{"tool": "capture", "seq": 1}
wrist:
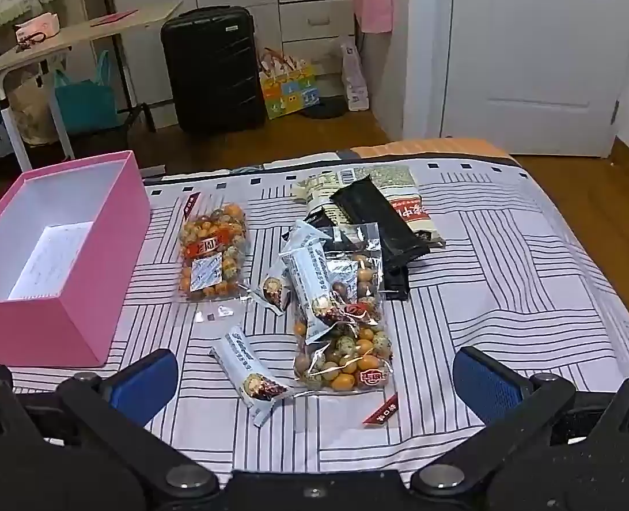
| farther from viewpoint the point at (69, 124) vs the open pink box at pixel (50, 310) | The point at (69, 124) |
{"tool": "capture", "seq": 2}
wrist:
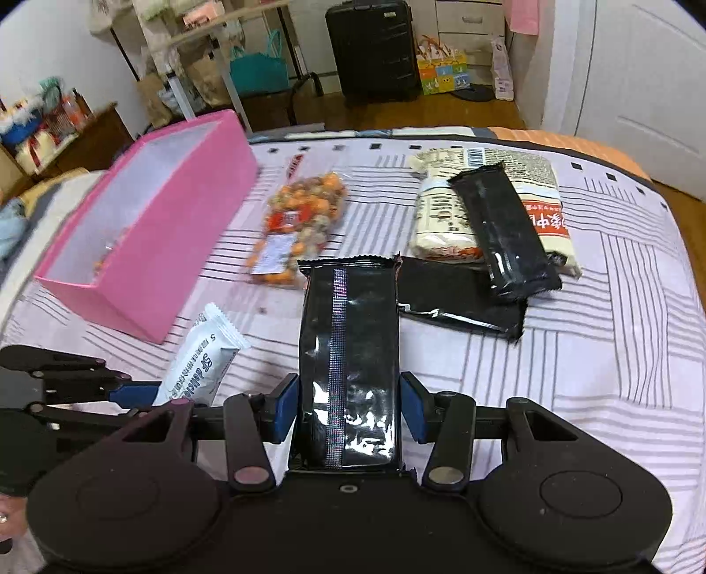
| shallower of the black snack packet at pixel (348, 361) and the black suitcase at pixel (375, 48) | The black snack packet |
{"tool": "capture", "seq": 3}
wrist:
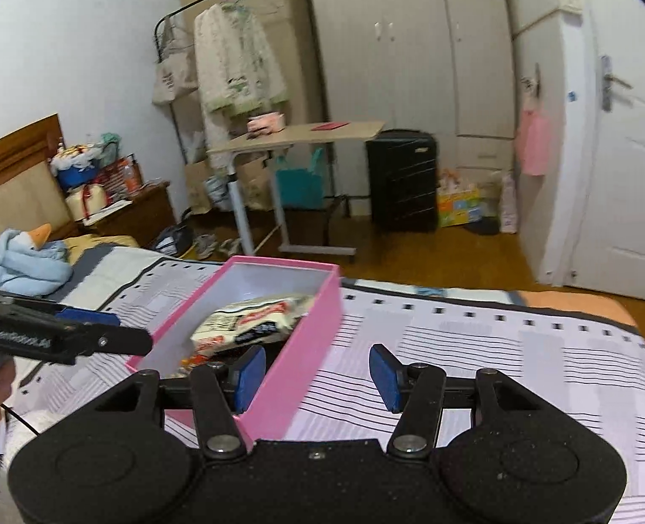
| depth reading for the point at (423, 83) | 1399mm |
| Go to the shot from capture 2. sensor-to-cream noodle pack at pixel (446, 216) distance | 270mm |
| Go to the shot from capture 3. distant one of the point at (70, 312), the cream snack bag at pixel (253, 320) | The cream snack bag at pixel (253, 320) |
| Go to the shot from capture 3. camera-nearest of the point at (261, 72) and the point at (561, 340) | The point at (561, 340) |
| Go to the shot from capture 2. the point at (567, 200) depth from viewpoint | 294mm |
